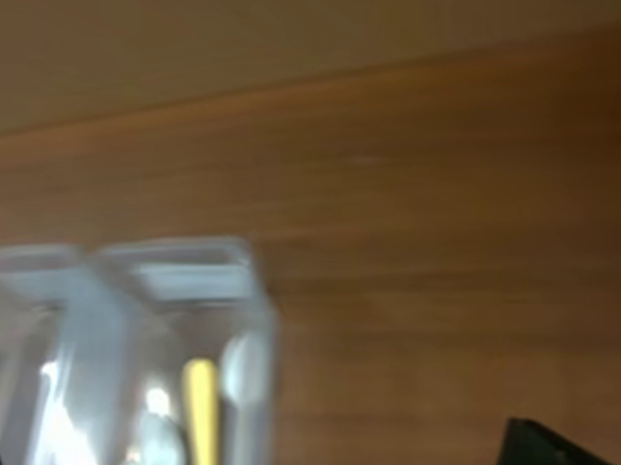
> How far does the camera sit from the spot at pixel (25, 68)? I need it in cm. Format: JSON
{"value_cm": 54.5}
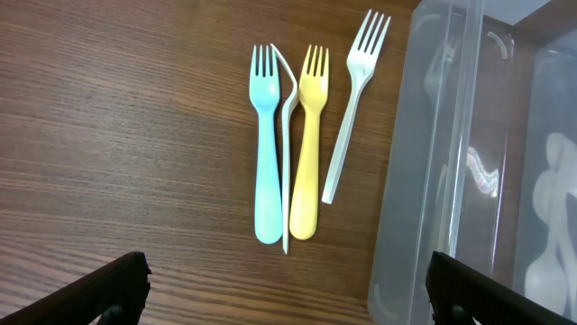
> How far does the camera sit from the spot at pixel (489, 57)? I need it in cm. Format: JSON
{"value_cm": 28.6}
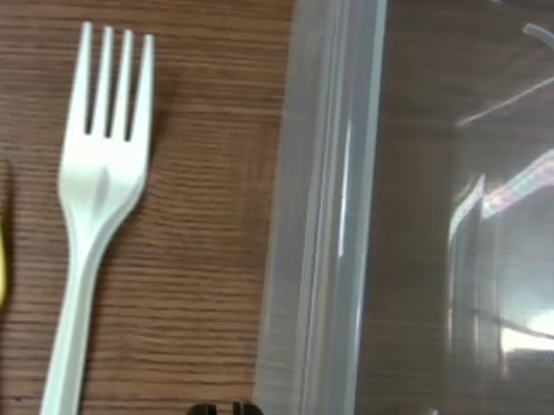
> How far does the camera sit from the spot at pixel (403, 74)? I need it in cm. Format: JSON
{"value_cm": 19.7}
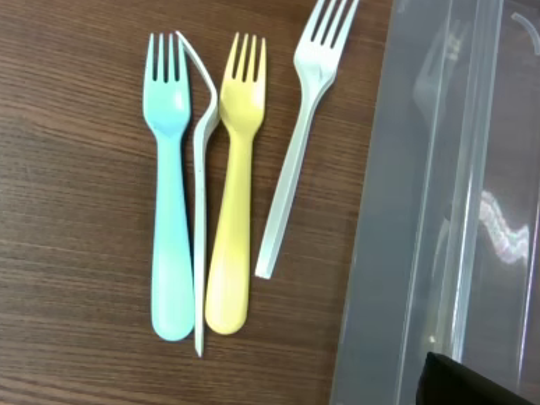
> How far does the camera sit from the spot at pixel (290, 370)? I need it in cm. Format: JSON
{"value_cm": 24.2}
